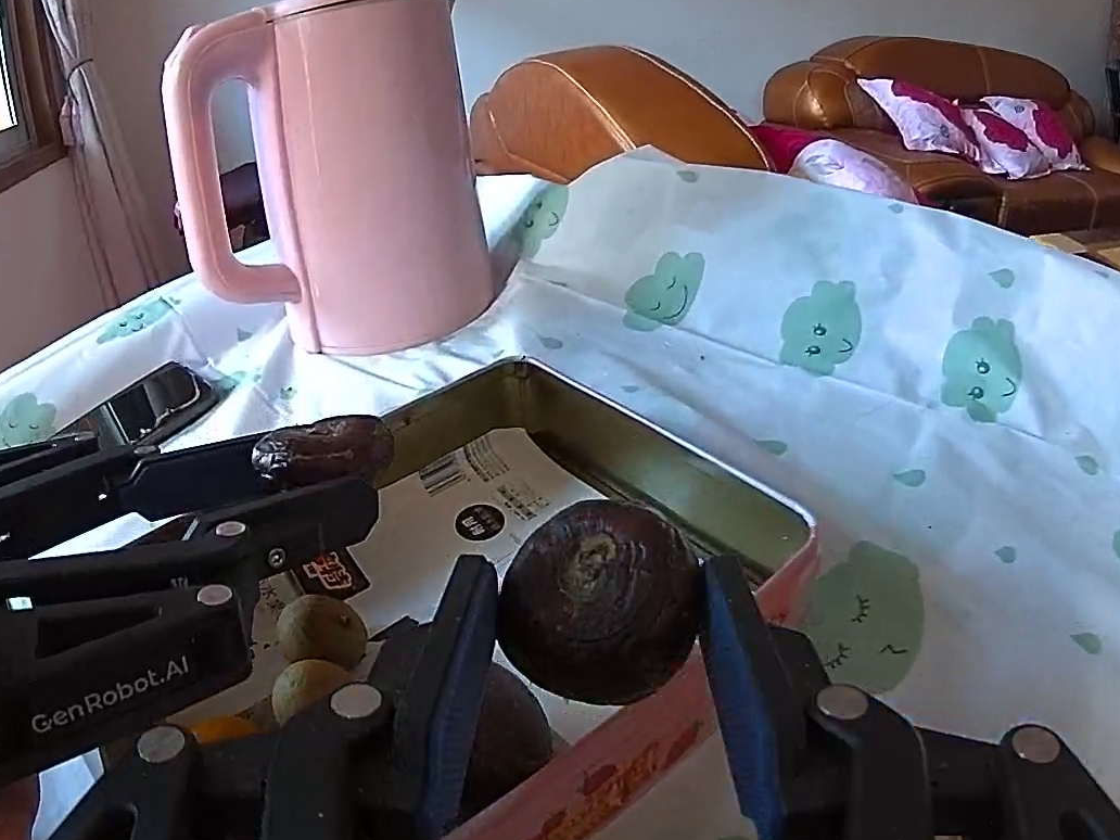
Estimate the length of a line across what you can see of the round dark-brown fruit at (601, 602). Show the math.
Actual span ≈ 3.7 cm
Edges: (587, 703), (616, 500)
Apparent span = √((616 − 587)² + (703 − 500)²) = 205 px
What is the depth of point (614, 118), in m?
1.197
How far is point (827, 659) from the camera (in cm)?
19.1
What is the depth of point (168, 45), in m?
1.667
